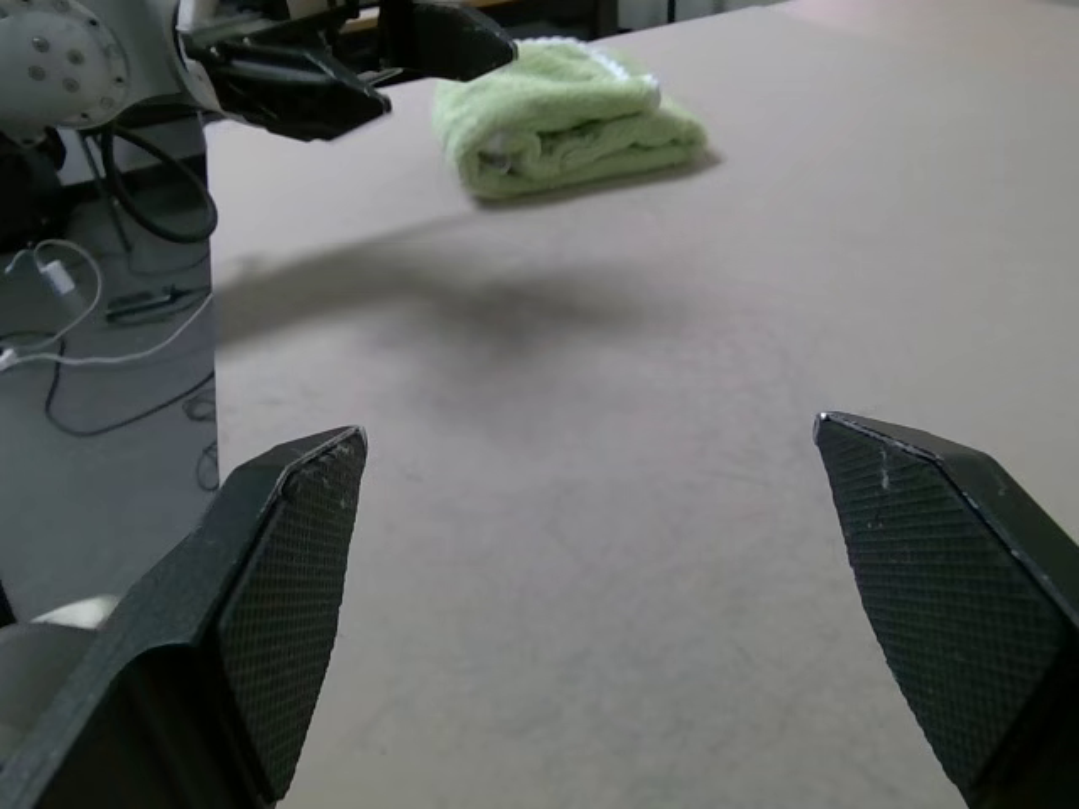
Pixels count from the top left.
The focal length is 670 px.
The towel has a width of 13.7 centimetres.
